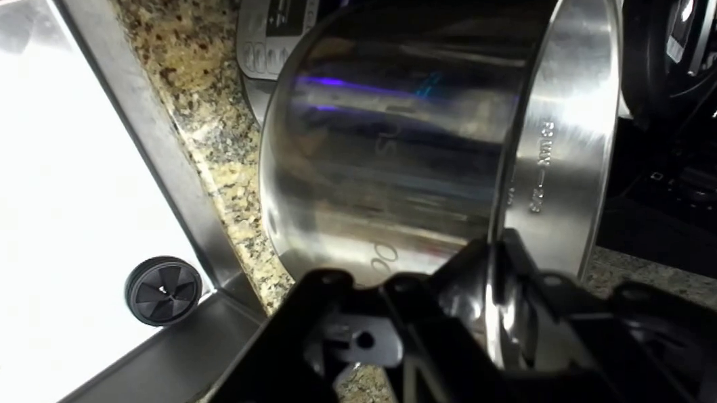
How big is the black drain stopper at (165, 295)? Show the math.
Actual size ≈ 8.4 cm
Edge pixels: (148, 259), (178, 320)
Size in the image = sqrt((178 - 148)^2 + (320 - 259)^2) = 68 px
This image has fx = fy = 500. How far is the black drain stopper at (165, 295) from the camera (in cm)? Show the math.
Distance = focal length * actual size / size in the image = 500 * 8.4 / 68 = 61.8 cm
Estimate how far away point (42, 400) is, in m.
0.542
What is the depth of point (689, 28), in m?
0.603
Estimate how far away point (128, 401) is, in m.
0.529
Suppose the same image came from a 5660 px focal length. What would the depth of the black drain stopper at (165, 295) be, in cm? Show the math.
Distance = focal length * actual size / size in the image = 5660 * 8.4 / 68 = 699.2 cm
